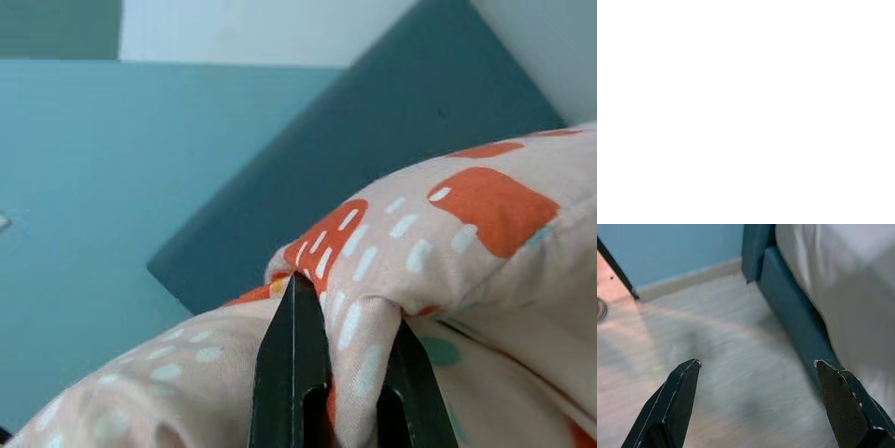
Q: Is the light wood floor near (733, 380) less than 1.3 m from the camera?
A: Yes.
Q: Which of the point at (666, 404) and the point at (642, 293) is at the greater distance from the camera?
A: point at (642, 293)
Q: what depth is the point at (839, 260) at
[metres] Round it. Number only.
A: 0.41
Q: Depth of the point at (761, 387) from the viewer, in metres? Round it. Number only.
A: 0.76
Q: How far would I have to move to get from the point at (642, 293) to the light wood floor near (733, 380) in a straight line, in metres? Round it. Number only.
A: 0.49
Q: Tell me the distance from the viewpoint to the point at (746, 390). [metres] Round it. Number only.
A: 0.75
